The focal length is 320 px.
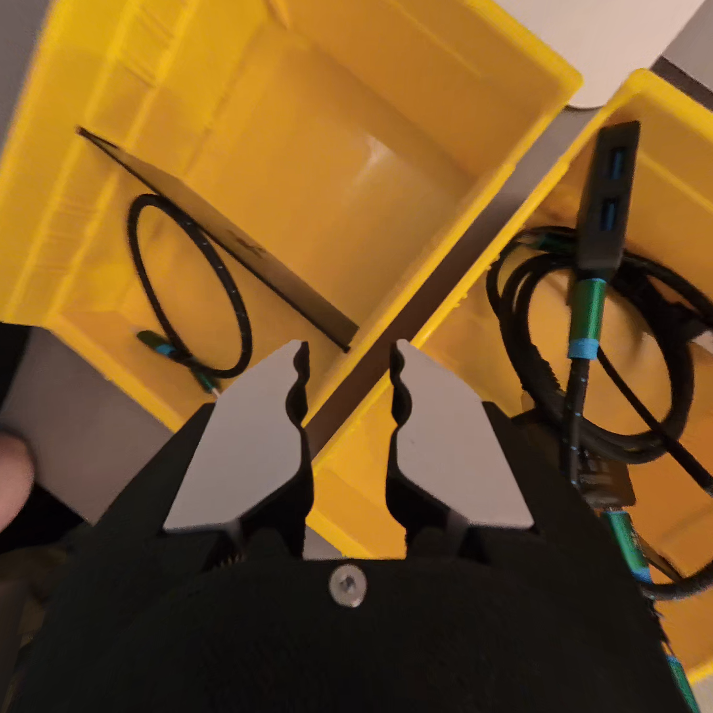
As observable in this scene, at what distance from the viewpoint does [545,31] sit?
0.646 ft

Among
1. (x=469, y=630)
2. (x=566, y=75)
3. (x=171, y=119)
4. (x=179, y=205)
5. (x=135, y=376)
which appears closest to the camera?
(x=469, y=630)

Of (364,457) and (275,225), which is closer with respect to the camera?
(275,225)

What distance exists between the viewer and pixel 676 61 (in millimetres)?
192

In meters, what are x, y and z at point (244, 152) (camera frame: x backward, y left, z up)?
(-0.245, 0.085, 0.156)

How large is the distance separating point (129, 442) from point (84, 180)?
237mm

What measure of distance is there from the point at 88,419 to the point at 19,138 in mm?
257

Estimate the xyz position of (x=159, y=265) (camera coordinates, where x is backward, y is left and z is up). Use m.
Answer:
(-0.276, 0.171, 0.079)

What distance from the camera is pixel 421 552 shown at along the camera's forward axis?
5.7 cm

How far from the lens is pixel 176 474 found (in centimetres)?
7.2

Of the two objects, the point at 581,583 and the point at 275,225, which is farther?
the point at 275,225

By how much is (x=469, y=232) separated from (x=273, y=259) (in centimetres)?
14.7

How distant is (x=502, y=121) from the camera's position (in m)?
0.159

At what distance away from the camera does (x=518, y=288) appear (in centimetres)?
19.9

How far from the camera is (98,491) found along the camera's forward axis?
0.340 metres

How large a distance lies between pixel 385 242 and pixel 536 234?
0.326 feet

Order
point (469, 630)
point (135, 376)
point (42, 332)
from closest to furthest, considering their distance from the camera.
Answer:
point (469, 630) < point (135, 376) < point (42, 332)

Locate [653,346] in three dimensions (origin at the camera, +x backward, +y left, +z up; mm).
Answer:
(-219, -202, 7)

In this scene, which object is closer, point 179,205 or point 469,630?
point 469,630

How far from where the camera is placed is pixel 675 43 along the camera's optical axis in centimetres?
19.0

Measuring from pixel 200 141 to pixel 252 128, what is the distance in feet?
0.141

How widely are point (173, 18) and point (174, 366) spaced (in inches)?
9.11

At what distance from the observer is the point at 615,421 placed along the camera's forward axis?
9.13 inches
